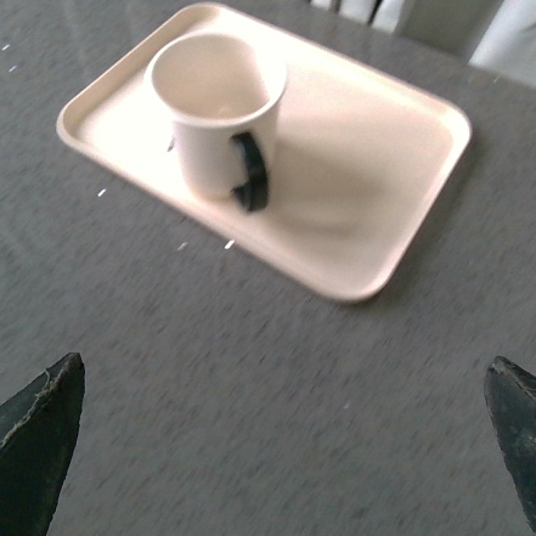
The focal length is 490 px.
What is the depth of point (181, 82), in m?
0.347
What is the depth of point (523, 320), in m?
0.334
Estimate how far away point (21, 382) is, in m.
0.308
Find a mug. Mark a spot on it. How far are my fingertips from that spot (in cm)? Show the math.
Where the fingertips would meet: pixel (283, 369), depth ≈ 10.0 cm
Mug: pixel (219, 85), depth ≈ 35.2 cm
Forward = object depth − fingertip depth = 35.2 − 10.0 = 25.2 cm
Right of the fingertips ≈ -2.7 cm
Down from the fingertips ≈ -15.0 cm
Straight-line distance = √(forward² + right² + down²) = √(25.2² + (-2.7)² + (-15.0)²) = 29.5 cm
